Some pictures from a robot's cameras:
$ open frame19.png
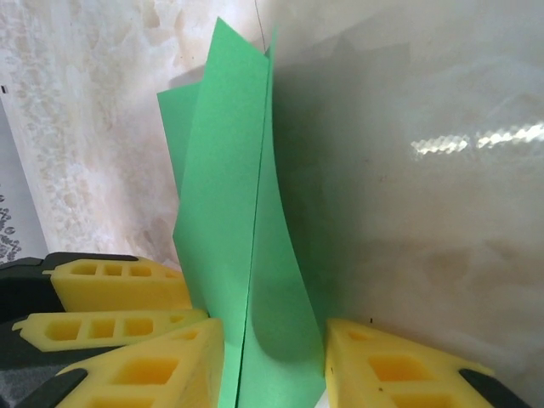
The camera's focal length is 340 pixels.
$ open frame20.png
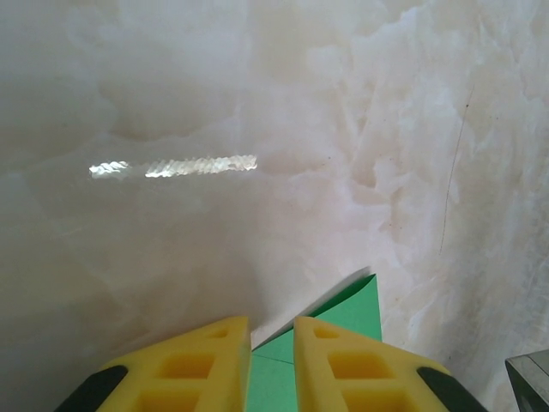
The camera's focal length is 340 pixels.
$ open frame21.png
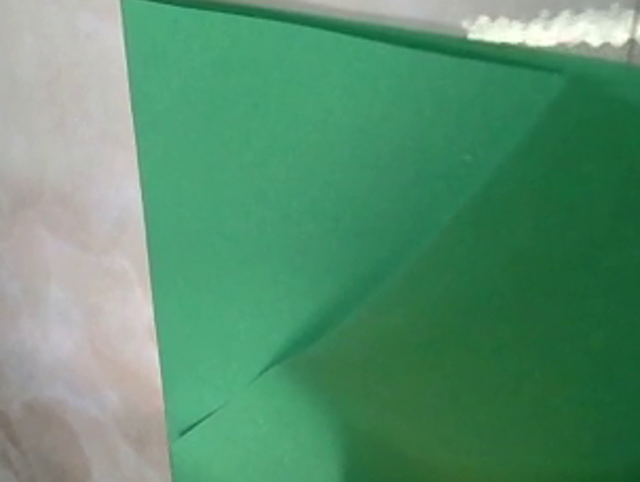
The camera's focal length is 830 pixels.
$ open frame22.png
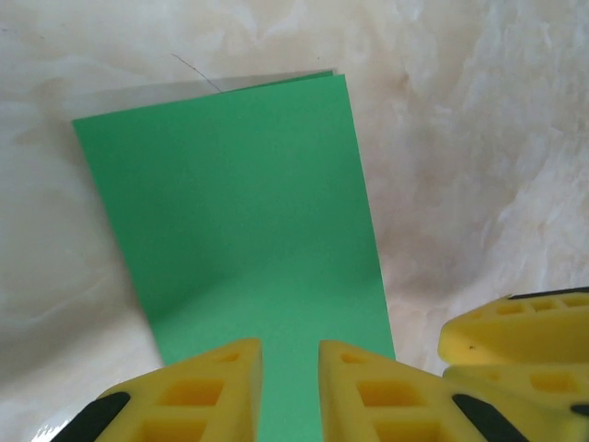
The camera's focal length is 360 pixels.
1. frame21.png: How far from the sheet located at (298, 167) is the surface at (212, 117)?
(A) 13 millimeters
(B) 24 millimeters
(A)
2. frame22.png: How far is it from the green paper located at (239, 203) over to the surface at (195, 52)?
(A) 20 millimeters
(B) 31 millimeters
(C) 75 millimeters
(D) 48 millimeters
(D)
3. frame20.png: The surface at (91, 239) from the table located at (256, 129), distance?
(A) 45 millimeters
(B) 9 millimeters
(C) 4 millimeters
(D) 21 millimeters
(A)
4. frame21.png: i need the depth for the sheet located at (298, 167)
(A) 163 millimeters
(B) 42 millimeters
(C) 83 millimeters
(C)
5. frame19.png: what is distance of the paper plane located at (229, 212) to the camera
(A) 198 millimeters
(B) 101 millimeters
(B)
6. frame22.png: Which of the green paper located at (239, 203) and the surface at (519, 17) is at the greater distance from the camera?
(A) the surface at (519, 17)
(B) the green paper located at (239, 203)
(A)
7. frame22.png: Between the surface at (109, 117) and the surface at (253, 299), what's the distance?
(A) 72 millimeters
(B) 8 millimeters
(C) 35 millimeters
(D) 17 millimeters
(A)
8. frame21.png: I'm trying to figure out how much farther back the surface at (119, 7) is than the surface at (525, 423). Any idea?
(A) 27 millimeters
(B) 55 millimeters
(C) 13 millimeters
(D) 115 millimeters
(A)
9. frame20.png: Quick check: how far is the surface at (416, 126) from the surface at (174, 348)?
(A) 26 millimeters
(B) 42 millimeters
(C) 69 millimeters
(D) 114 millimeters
(D)
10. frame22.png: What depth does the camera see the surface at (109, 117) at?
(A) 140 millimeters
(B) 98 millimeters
(B)
